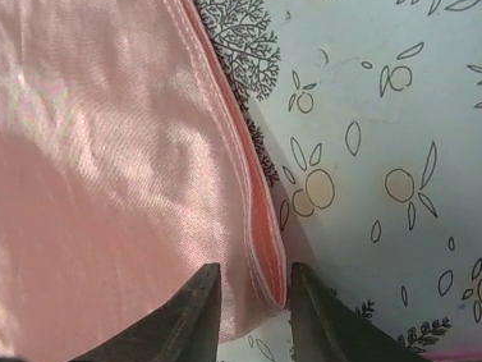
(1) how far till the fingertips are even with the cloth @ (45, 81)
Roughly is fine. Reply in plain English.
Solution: 0.10 m ahead.
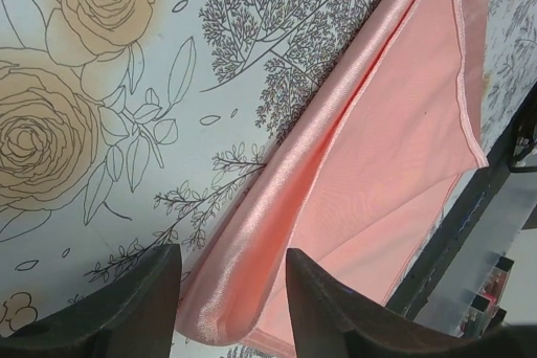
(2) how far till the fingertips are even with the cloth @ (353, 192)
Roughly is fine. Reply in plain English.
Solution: 0.08 m ahead.
